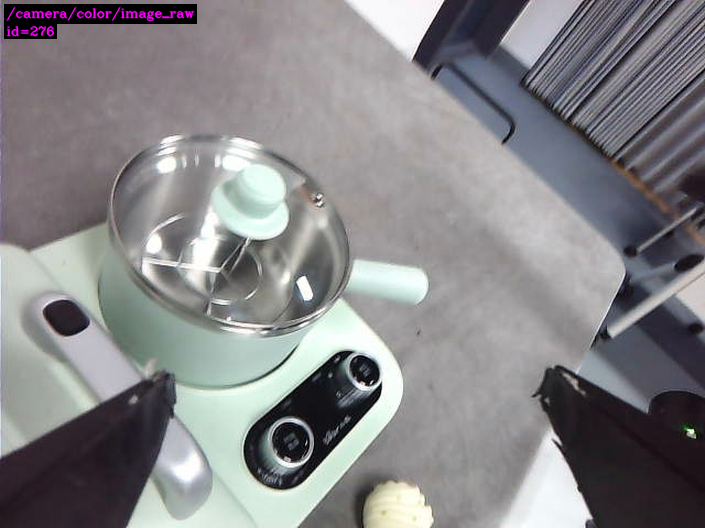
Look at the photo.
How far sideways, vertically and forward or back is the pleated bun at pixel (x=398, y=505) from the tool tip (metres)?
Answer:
Head 0.028 metres right, 0.240 metres down and 0.194 metres forward.
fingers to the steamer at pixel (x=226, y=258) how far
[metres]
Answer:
The fingertips are 0.254 metres from the steamer at pixel (x=226, y=258).
